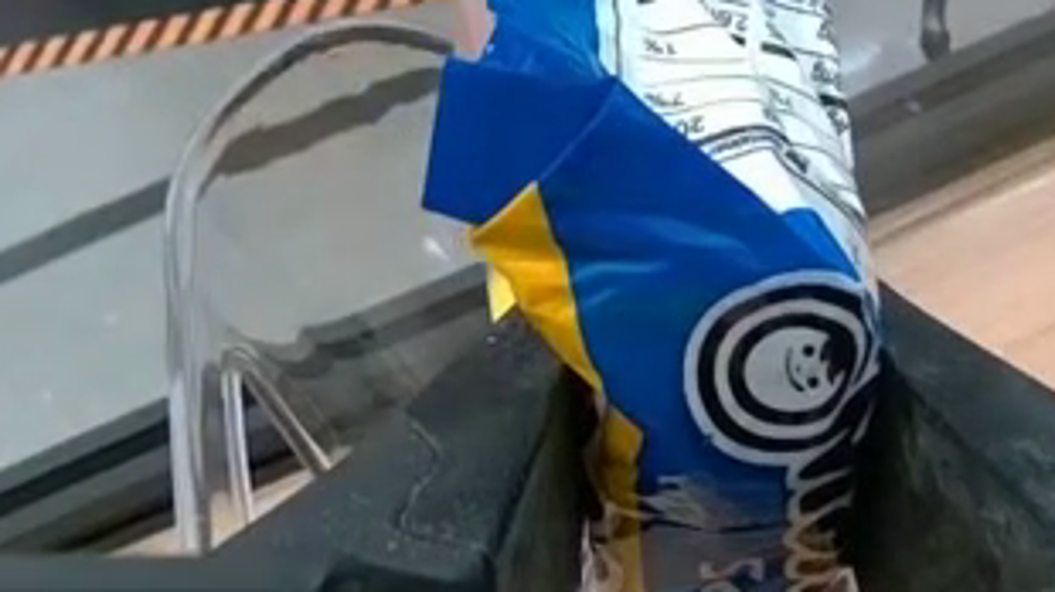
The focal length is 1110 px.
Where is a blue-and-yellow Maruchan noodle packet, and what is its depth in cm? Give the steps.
Location: (644, 134)
Opposite edges: (473, 236), (853, 180)
Apparent span = sqrt((853 - 473)^2 + (236 - 180)^2) = 384 px
Real span ≈ 3.0 cm
Distance = focal length * real span / apparent span = 1110 * 3.0 / 384 = 8.7 cm
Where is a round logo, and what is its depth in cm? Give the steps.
Location: (781, 348)
Opposite edges: (689, 380), (872, 358)
Apparent span = sqrt((872 - 689)^2 + (380 - 358)^2) = 184 px
Real span ≈ 1.4 cm
Distance = focal length * real span / apparent span = 1110 * 1.4 / 184 = 8.4 cm
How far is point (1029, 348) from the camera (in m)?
0.215
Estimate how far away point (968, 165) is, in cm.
24.2
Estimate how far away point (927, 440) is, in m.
0.077
